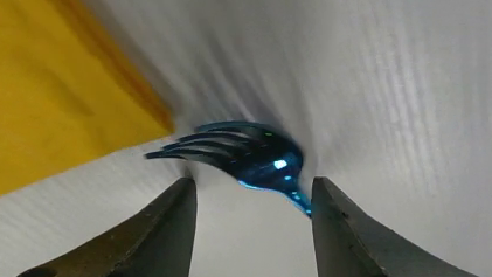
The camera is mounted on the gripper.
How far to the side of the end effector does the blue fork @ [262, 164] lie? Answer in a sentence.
The left-right offset of the blue fork @ [262, 164] with respect to the end effector is 0.3cm to the right.
